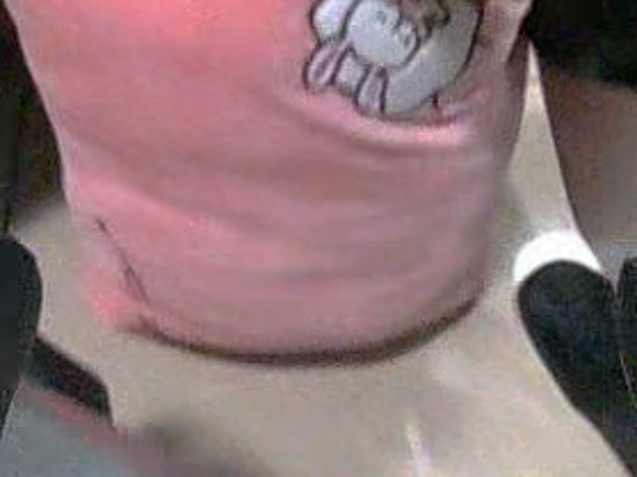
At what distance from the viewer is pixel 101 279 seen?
0.58 m

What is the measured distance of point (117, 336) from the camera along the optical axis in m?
0.64

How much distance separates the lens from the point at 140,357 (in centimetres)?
63.2

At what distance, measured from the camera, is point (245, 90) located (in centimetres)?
40.2

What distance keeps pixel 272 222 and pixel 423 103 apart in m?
0.11

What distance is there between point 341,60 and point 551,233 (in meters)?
0.35

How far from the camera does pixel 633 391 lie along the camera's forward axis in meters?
0.10

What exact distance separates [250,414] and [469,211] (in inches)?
8.69

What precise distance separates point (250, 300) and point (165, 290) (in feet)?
0.17

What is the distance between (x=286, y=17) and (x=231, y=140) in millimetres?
79

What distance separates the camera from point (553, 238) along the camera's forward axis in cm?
69.8

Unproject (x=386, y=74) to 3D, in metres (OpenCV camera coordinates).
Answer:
(0.029, -0.070, 0.398)

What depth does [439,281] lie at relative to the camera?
584mm

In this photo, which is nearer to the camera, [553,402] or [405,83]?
[405,83]

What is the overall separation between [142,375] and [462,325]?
0.23 metres

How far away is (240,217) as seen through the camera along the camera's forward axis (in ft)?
1.60

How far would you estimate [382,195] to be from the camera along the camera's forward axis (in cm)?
47.0

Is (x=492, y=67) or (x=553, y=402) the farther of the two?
(x=553, y=402)

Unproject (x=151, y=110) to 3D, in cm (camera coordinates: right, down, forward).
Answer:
(-7.7, -5.9, 42.6)

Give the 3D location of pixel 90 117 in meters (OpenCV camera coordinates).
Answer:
(-0.111, -0.059, 0.443)
